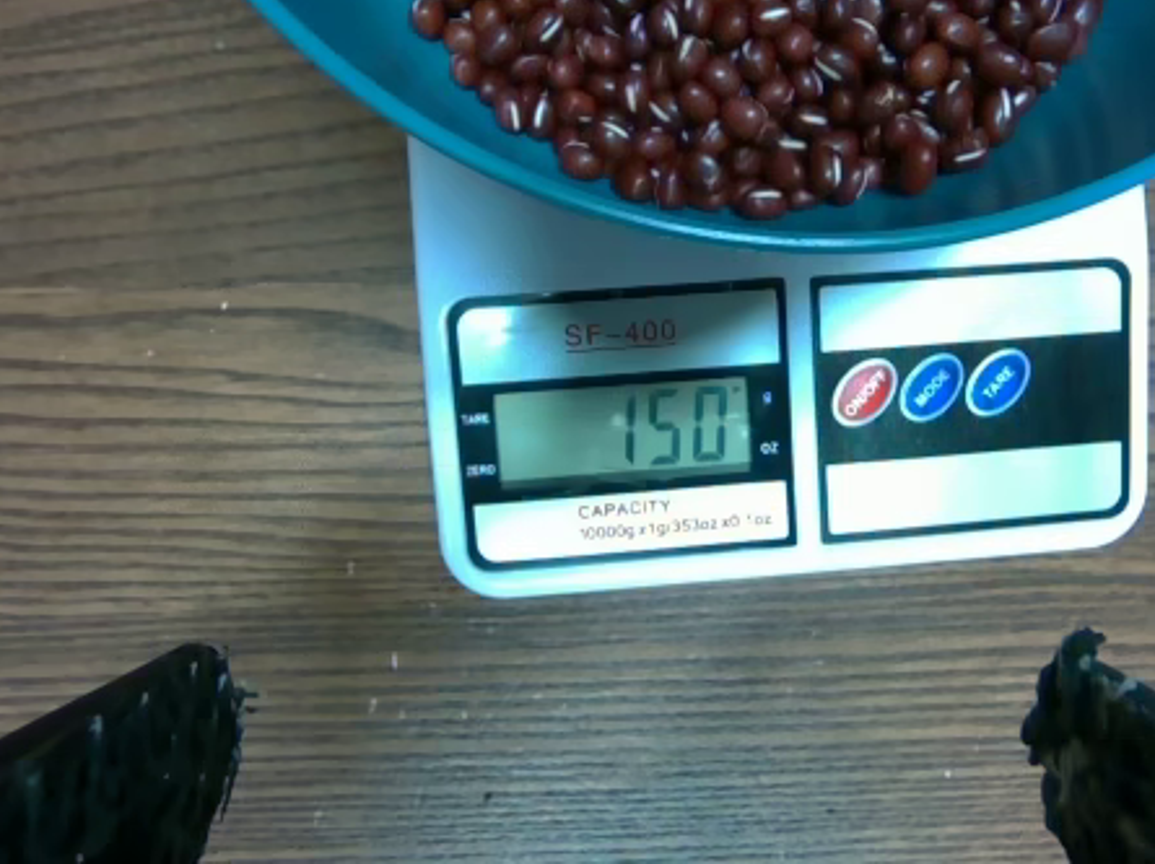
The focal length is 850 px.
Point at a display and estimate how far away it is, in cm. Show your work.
Location: (655, 432)
Edge pixels: (498, 441), (749, 424)
Apparent size = sqrt((749 - 498)^2 + (441 - 424)^2) = 252 px
Physical size ≈ 5.2 cm
Depth = focal length * physical size / apparent size = 850 * 5.2 / 252 = 17.5 cm
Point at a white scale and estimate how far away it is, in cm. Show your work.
Location: (725, 411)
Edge pixels: (426, 369), (1145, 369)
Apparent size = 1145 - 426 = 719 px
Physical size ≈ 15.1 cm
Depth = focal length * physical size / apparent size = 850 * 15.1 / 719 = 17.9 cm
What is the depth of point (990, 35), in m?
0.137
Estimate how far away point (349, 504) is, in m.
0.187
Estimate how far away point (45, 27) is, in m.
0.186
